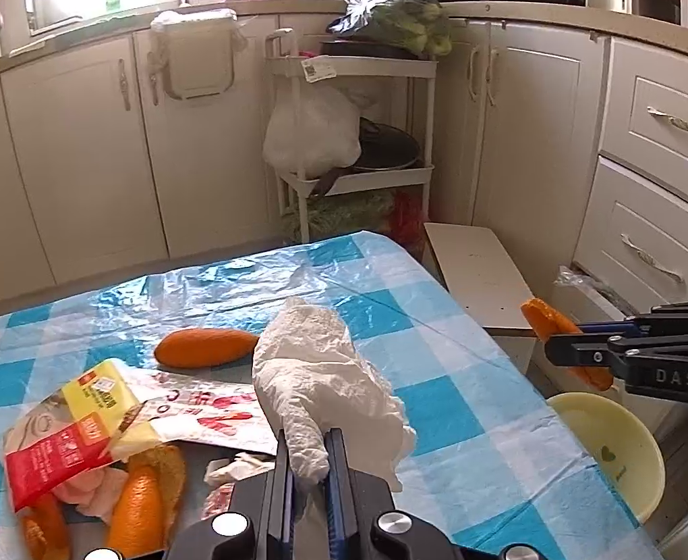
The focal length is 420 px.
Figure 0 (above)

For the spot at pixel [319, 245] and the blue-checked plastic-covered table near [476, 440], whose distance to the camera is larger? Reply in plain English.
The spot at pixel [319, 245] is the more distant one.
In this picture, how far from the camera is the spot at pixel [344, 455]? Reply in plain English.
Roughly 0.099 m from the viewpoint.
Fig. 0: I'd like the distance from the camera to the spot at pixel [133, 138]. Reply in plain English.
The spot at pixel [133, 138] sits about 0.936 m away.
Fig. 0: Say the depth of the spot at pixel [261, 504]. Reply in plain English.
Depth: 0.081 m.
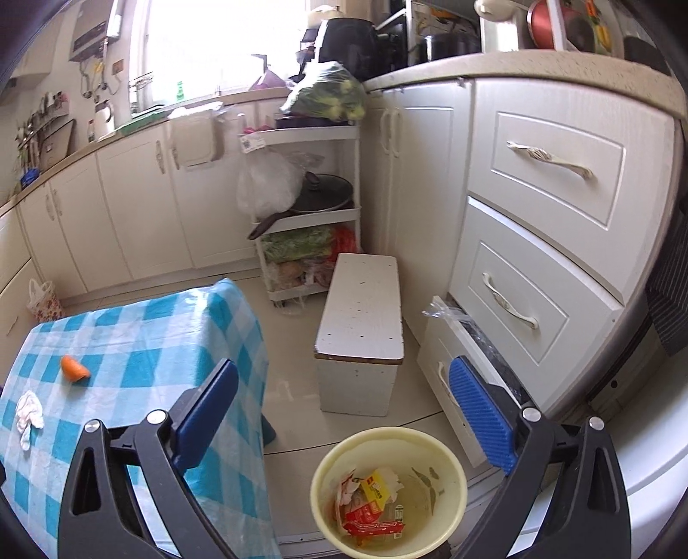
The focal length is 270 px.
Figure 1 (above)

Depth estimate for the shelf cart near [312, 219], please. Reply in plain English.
I'd estimate 0.821 m.
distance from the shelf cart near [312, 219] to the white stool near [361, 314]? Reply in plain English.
~0.402 m
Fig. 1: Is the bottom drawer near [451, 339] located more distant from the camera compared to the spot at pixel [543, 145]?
yes
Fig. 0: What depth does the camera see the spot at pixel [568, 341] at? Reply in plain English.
Roughly 0.214 m.
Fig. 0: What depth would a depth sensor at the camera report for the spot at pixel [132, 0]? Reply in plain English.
The camera is 1.136 m from the spot at pixel [132, 0].
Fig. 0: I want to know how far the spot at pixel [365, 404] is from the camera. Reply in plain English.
0.132 m.
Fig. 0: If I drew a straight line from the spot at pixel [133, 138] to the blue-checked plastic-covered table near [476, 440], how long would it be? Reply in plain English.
Just about 1.043 m.
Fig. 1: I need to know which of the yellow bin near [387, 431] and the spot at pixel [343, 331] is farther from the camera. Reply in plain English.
The spot at pixel [343, 331] is the more distant one.
